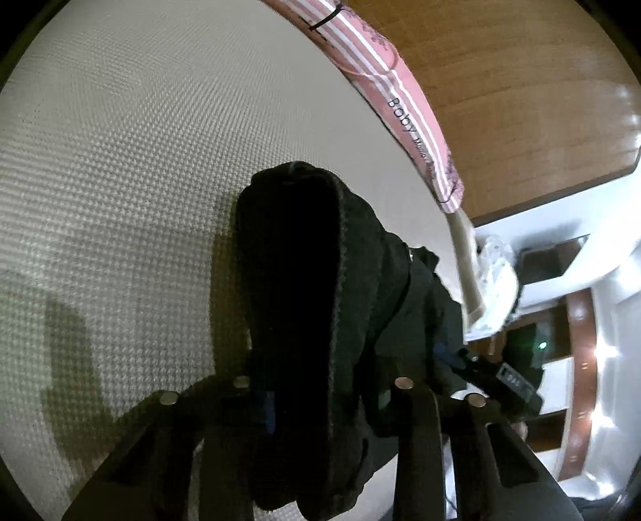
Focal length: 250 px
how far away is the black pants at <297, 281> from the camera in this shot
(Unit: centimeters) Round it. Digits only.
9
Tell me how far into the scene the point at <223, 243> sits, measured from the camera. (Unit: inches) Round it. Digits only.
4
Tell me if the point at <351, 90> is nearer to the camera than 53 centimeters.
Yes.
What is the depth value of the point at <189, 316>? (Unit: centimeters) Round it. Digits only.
9
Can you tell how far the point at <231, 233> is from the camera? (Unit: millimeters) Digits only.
111
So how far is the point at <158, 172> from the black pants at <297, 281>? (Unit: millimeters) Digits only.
78
